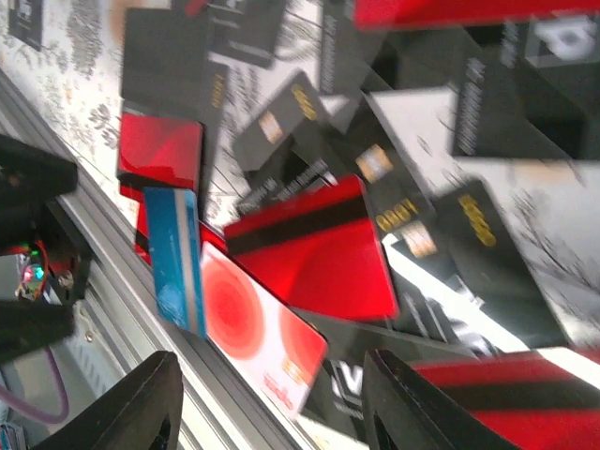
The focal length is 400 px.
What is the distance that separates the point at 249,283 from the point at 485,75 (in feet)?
0.429

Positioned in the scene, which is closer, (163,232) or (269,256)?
(269,256)

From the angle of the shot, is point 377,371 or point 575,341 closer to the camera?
point 377,371

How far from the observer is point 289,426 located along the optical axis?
194mm

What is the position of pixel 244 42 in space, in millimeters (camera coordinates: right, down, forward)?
(-26, -84, 184)

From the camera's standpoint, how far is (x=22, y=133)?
37.8 cm

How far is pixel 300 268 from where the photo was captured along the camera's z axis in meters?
0.176

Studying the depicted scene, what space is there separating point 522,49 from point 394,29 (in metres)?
0.042

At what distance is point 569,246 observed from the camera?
0.118 metres

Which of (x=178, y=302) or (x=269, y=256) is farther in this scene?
(x=178, y=302)

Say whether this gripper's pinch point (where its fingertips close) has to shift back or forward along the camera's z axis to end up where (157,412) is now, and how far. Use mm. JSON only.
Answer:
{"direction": "back", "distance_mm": 19}

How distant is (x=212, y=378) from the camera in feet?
0.753

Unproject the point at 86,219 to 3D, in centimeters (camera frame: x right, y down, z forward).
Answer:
(-17.0, -0.4, 30.8)

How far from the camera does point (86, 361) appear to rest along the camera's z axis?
0.331 m

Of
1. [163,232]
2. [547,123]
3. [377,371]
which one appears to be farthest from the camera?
[163,232]

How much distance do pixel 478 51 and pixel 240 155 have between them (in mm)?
109

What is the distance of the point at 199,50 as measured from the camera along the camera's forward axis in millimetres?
203

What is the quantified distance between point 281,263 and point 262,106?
7.2 cm

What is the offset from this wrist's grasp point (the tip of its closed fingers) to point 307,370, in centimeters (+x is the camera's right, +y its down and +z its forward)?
(0.9, 3.1, 8.6)

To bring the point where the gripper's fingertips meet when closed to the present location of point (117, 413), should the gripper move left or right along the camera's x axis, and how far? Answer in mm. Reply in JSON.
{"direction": "left", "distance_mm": 24}

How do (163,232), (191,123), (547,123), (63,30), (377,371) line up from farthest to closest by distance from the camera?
(63,30) > (163,232) > (191,123) > (547,123) > (377,371)

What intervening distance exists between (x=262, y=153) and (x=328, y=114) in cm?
3.8

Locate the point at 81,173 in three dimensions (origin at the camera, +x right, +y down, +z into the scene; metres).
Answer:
(-0.175, -0.041, 0.307)

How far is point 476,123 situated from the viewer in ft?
0.423

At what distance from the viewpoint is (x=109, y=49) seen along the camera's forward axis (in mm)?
257

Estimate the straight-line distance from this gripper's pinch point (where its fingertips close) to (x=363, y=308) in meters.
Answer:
0.071

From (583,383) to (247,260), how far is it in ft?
0.443
